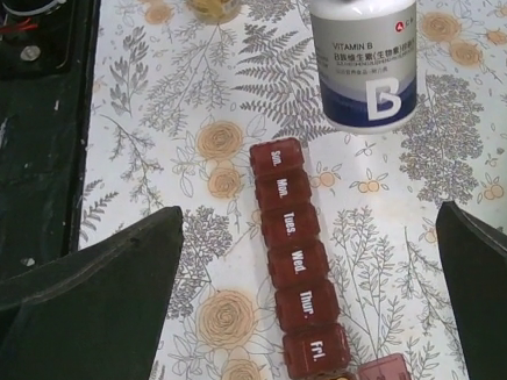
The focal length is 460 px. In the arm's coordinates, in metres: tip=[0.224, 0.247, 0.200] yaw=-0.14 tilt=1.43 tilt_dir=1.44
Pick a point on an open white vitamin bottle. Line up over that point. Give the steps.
Open white vitamin bottle: at (366, 66)
Going straight down, the gripper lands at: (320, 326)
Gap right in the picture: about 0.025 m
Gap up in the picture: about 0.083 m
Picture right, in the arm's axes = (cos(yaw), sin(yaw)) = (cos(-0.14), sin(-0.14)) = (0.990, -0.140)
Picture up, in the arm's axes = (-sin(yaw), cos(yaw)) = (0.140, 0.990)
Move = gap right * picture right + gap up * picture up = 0.025 * (0.990, -0.140) + 0.083 * (0.140, 0.990) = (0.036, 0.079) m
Target = tip + move = (0.224, 0.247) + (0.036, 0.079) = (0.260, 0.326) m
Distance to move = sqrt(0.036^2 + 0.079^2) = 0.087 m
Lined up before moving (within 0.02 m)? 0.087 >= 0.02, so no
